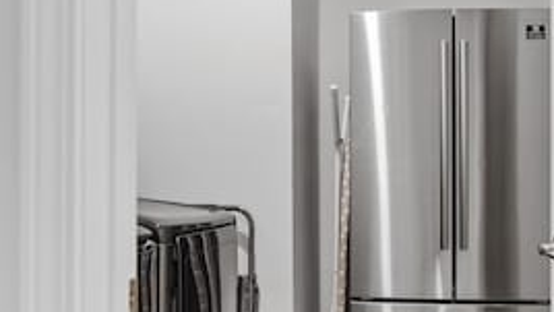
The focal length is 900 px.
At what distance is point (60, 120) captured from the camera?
91cm

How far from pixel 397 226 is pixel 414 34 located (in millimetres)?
696

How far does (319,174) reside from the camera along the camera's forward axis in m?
4.06

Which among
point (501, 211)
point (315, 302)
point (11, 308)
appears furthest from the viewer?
point (315, 302)

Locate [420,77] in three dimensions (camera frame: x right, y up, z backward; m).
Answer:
(0.52, 0.28, -3.22)

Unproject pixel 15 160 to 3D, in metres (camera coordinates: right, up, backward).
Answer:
(-0.26, 0.00, -0.90)

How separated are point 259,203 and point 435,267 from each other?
0.69 m

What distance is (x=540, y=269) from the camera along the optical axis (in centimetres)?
318

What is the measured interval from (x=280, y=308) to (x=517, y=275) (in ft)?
2.86

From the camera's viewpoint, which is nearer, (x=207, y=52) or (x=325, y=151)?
(x=207, y=52)

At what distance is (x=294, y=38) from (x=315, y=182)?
808 millimetres

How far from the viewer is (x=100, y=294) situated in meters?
0.96

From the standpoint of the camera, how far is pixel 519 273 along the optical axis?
3176 millimetres

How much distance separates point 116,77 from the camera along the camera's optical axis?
1016mm

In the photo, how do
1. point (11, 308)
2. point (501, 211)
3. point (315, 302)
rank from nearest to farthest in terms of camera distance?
point (11, 308) < point (501, 211) < point (315, 302)

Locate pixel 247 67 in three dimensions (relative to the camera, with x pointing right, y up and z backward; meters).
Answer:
(-0.11, 0.33, -3.35)

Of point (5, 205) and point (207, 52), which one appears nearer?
point (5, 205)

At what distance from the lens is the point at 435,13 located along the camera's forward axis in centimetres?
322

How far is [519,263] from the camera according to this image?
10.4 ft

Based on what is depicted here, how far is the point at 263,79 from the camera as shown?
3.34 m

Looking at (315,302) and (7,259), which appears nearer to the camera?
(7,259)

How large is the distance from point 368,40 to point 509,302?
108cm

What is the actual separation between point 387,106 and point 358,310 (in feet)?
2.49
